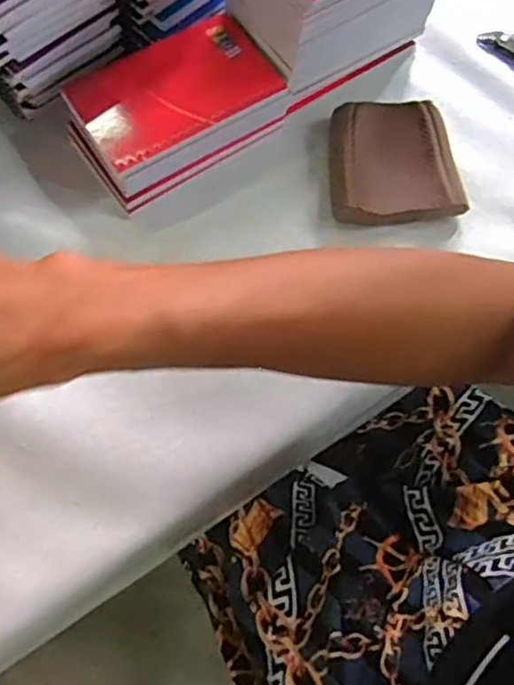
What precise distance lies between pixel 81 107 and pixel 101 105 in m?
0.013

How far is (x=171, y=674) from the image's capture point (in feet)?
3.658

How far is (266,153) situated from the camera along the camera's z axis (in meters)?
0.464

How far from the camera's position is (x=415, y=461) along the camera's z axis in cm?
59.5

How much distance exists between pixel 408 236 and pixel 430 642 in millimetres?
255

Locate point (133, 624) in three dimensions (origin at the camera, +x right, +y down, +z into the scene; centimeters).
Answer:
(-20.9, 47.1, 111.8)

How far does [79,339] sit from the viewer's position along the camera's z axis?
21.5 cm

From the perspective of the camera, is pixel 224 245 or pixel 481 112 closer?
pixel 224 245

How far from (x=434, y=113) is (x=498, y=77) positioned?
0.267 ft

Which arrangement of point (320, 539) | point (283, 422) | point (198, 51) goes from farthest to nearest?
1. point (320, 539)
2. point (198, 51)
3. point (283, 422)

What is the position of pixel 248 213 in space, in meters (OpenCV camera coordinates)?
(-0.006, -0.089, 0.444)

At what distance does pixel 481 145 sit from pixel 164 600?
0.927 metres

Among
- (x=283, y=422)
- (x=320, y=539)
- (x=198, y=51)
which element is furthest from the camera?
(x=320, y=539)

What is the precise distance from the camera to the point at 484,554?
1.437 feet

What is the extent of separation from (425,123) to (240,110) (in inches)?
5.19

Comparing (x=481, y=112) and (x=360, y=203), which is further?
(x=481, y=112)

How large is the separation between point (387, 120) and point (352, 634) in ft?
1.199

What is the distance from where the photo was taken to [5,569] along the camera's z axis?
0.357 m

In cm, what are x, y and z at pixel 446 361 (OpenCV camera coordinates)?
(8.4, 0.8, 29.7)

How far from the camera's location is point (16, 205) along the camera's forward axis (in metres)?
0.434

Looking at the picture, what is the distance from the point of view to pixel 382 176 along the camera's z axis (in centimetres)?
43.7

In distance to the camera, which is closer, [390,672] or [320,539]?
[390,672]

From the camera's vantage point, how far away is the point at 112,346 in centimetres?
22.2
